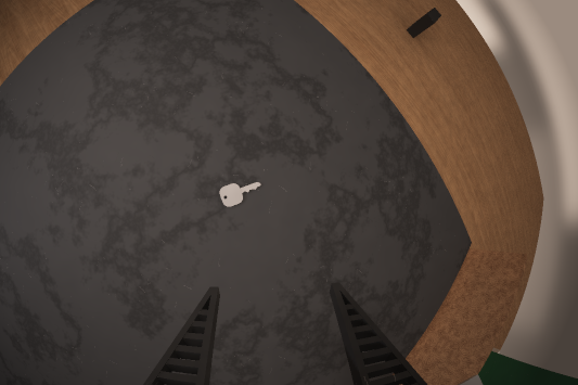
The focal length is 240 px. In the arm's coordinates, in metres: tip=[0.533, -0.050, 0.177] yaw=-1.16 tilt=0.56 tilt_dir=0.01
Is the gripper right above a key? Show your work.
Key: at (235, 193)
Going straight down, the gripper lands at: (223, 233)
Error right in the image ≈ 0.016 m
Error up in the image ≈ 0.047 m
Image right, in the arm's axes = (cos(yaw), sin(yaw)) = (cos(-1.16), sin(-1.16)) = (0.399, -0.917)
Image up, in the arm's axes = (-sin(yaw), cos(yaw)) = (0.917, 0.399)
Move = error right × image right + error up × image up = 0.016 × (0.399, -0.917) + 0.047 × (0.917, 0.399) = (0.049, 0.004) m
Goal = tip + move = (0.533, -0.050) + (0.049, 0.004) = (0.582, -0.046) m
Length of the move = √(0.049² + 0.004²) = 0.049 m
Lined up (within 0.02 m)? 0.049 ≥ 0.02, so no
